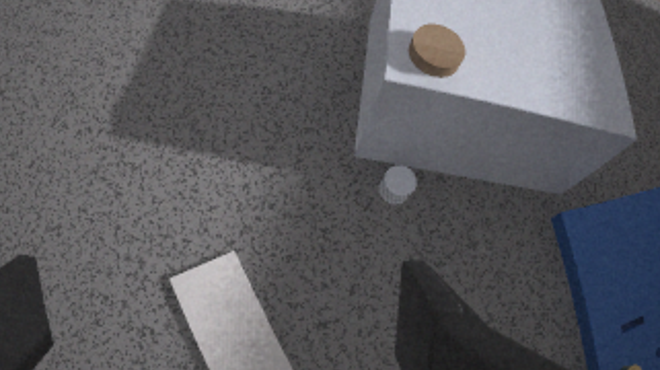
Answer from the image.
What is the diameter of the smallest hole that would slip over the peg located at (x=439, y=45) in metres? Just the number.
0.023
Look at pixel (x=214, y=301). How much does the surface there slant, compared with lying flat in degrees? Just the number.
0
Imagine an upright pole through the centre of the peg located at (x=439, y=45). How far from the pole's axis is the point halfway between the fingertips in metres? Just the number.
0.133
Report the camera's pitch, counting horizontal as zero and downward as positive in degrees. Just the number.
67
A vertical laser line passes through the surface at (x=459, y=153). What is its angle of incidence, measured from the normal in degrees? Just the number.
90
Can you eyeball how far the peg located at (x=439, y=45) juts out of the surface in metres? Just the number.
0.007
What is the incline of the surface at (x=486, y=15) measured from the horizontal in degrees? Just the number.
0
